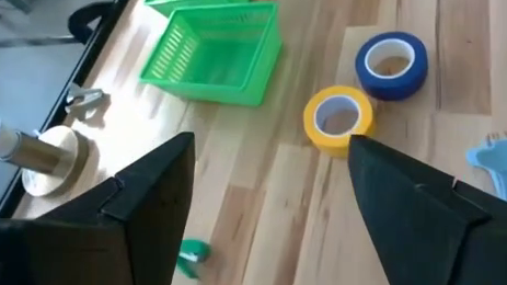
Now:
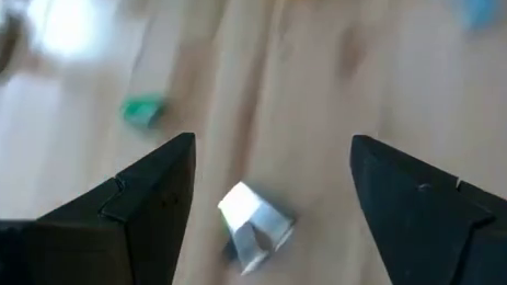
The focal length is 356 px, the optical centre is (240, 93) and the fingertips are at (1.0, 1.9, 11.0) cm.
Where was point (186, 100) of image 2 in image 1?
[229, 246]
